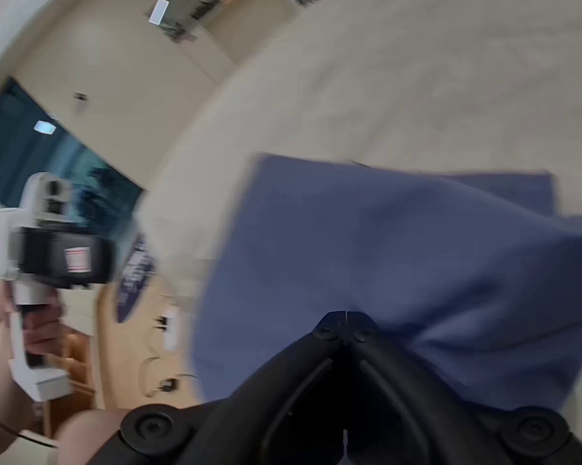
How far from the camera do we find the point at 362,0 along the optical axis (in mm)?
464

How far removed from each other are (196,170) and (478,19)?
1.774 ft

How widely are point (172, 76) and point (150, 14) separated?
0.84 m

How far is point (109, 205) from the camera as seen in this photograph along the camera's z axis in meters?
3.84

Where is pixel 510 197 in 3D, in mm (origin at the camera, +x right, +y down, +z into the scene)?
(109, -15, 108)

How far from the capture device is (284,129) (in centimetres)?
33.4

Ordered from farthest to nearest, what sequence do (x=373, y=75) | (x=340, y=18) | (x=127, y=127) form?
1. (x=127, y=127)
2. (x=340, y=18)
3. (x=373, y=75)

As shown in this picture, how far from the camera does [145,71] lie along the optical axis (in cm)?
247.9

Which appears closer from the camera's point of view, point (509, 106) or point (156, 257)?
point (509, 106)

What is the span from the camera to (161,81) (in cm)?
262.3

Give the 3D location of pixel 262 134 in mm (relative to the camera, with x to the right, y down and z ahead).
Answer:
(-44, -138, 380)

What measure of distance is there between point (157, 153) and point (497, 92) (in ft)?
10.61

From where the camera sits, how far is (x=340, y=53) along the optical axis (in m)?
0.35

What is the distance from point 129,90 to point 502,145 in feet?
10.94

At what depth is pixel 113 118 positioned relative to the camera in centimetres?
243.3

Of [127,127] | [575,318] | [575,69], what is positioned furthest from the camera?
[127,127]

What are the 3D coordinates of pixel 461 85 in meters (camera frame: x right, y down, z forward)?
(0.128, -0.111, 0.162)

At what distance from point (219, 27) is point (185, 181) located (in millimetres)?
3458

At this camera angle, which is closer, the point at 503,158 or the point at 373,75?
the point at 503,158

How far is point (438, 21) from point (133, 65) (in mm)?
3291

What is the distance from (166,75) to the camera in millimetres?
2633

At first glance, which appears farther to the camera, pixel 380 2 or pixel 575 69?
pixel 380 2

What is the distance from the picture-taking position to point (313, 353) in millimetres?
88
